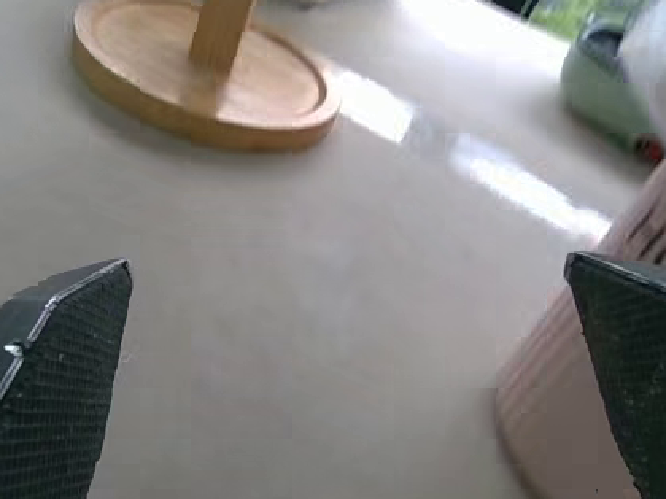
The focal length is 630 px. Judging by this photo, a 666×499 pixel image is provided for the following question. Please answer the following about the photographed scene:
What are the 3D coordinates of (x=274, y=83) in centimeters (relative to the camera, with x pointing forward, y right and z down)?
(29.9, -2.9, -8.1)

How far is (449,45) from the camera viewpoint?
509 mm

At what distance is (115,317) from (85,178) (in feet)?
0.43

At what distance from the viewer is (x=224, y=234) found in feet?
0.71

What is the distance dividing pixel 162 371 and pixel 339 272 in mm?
81

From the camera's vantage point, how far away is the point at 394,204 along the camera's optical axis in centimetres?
27.6

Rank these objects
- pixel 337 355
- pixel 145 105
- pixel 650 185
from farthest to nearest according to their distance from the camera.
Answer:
pixel 145 105 > pixel 337 355 > pixel 650 185

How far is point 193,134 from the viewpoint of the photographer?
0.25 m

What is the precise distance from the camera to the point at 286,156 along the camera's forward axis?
0.895 feet

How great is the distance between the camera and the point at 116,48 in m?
0.27

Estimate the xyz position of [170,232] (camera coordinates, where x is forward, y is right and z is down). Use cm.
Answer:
(20.6, -5.4, -0.6)

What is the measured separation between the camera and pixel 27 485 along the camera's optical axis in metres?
0.06

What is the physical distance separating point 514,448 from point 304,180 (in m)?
0.13

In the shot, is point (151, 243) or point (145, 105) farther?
point (145, 105)

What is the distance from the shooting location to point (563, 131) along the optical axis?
440mm

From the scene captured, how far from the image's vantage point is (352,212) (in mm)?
258

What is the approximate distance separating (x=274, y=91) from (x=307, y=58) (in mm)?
47

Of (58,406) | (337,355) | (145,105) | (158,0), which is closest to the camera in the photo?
(58,406)

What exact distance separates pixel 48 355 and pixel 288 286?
0.14m

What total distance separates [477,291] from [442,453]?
3.26 inches

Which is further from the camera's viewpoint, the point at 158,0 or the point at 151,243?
the point at 158,0

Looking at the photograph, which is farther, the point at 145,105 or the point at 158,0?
the point at 158,0

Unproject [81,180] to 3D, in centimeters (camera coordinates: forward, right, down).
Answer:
(20.8, -8.6, -2.4)
